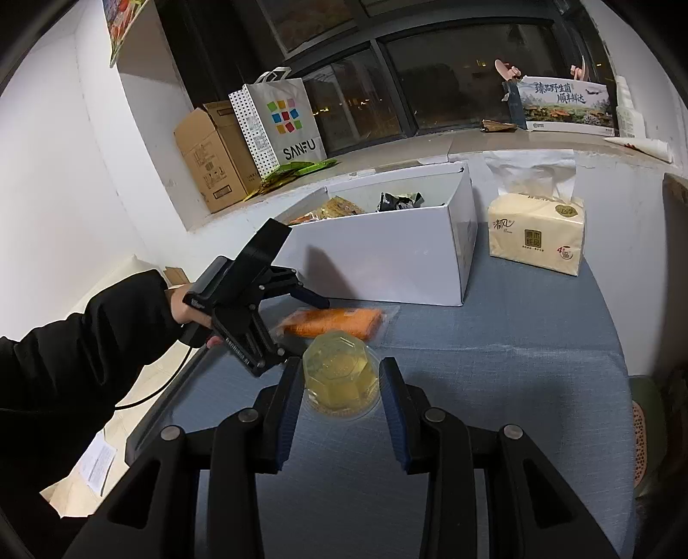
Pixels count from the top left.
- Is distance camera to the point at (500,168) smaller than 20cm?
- No.
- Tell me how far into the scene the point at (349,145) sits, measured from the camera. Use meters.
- 0.973m.
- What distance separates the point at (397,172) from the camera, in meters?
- 0.406m.
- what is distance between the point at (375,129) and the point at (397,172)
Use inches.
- 25.7in.
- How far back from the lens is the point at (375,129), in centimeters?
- 88.0cm.
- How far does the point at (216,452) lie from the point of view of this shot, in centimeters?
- 5.5cm.
